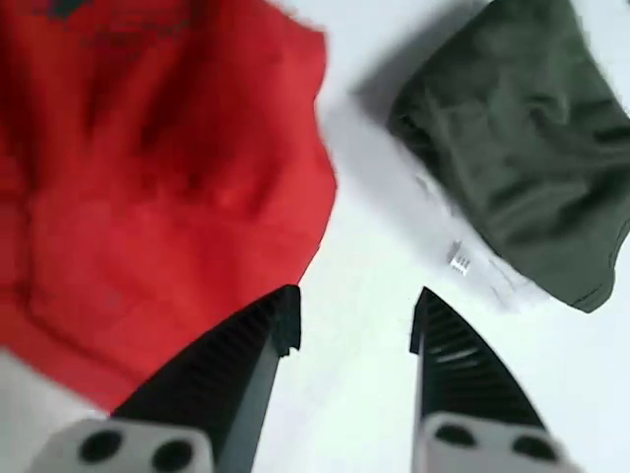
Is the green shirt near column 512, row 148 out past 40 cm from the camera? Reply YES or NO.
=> NO.
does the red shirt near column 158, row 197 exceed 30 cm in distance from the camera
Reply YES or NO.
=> NO.
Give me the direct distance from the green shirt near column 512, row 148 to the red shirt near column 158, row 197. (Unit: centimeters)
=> Approx. 20.3 cm.
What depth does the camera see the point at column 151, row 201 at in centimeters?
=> Approx. 22.4 cm.
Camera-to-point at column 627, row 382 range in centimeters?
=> Approx. 35.1 cm.
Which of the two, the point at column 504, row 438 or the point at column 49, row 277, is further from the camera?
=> The point at column 49, row 277.
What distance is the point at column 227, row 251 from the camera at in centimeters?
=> Approx. 23.4 cm.
